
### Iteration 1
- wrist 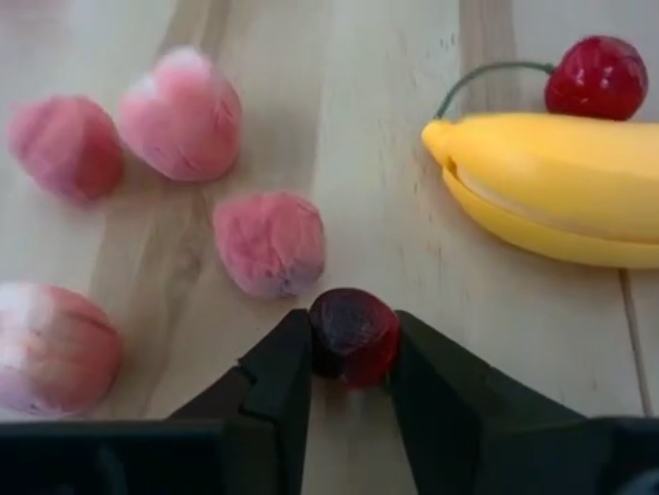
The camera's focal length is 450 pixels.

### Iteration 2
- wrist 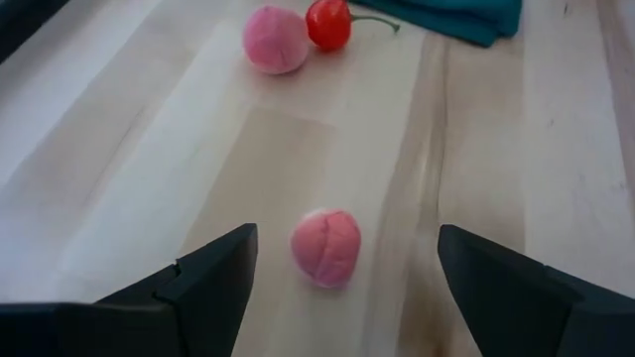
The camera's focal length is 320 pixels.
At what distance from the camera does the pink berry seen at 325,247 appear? 0.111 metres
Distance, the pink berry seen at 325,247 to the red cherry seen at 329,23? 0.120 metres
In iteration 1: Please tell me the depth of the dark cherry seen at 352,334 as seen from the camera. 0.094 metres
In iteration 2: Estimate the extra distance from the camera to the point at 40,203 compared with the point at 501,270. 0.061 metres
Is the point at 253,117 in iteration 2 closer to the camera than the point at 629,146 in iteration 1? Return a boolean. false
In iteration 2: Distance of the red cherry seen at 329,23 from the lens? 0.168 metres
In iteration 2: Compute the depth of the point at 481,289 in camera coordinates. 0.083 metres
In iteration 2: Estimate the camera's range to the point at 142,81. 0.170 metres
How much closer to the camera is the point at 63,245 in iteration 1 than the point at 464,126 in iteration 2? 0.037 metres
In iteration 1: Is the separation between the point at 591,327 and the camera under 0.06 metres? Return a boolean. false
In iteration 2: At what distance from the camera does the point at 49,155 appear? 0.148 metres
